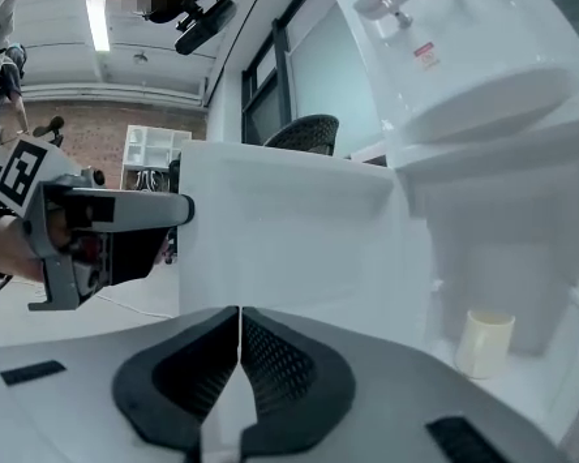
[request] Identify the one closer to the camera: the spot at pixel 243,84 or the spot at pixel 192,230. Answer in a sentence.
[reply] The spot at pixel 243,84 and the spot at pixel 192,230 differ in depth, and the closer of them is the spot at pixel 192,230.
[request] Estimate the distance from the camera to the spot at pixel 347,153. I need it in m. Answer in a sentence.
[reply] The range from the camera to the spot at pixel 347,153 is 1.13 m.
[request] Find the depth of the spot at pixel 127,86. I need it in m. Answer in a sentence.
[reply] The range from the camera to the spot at pixel 127,86 is 1.80 m.
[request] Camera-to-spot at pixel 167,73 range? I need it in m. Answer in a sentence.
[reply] The estimated depth of the spot at pixel 167,73 from the camera is 2.13 m.
